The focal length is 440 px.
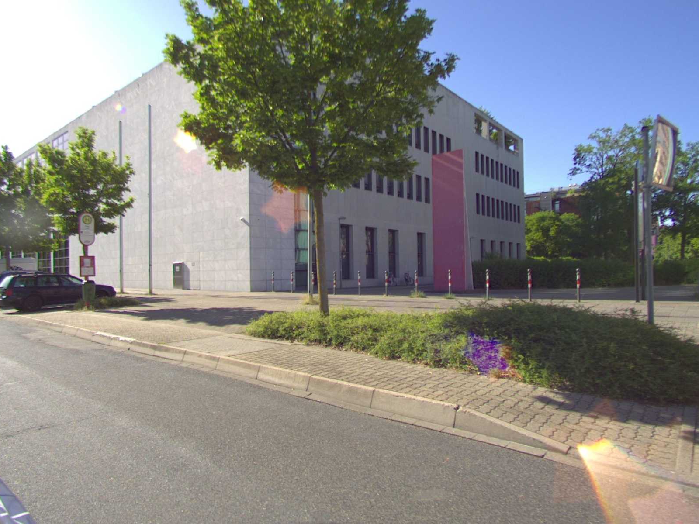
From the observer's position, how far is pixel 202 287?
87.0ft

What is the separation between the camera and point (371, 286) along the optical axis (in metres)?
32.6

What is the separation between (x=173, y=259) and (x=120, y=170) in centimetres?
1198

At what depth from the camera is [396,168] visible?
27.1 ft

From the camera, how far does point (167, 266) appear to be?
29253 mm

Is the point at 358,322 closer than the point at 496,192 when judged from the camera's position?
Yes

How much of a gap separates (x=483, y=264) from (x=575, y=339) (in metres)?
24.0

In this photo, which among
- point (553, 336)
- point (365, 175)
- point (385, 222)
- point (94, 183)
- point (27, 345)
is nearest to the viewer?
point (553, 336)

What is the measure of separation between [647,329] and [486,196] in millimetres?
47090

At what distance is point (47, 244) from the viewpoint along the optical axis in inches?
969

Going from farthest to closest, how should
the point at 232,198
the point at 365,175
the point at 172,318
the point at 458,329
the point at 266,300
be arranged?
the point at 232,198, the point at 266,300, the point at 172,318, the point at 365,175, the point at 458,329

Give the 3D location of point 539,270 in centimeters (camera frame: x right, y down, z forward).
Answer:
(1282, 59, 3007)

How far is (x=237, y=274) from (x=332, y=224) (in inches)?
306

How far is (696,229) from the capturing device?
47941mm

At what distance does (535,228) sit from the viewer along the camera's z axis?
73.6 meters

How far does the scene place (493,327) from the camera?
6150 millimetres

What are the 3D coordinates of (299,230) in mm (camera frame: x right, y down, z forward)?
(-3071, -1869, 26664)

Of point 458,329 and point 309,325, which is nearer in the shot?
point 458,329

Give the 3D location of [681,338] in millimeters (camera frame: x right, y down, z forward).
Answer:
(3989, 894, 5429)

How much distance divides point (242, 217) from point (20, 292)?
35.6ft

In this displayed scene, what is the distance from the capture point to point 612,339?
5.32 meters

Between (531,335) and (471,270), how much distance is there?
1745 centimetres

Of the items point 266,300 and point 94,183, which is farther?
point 266,300
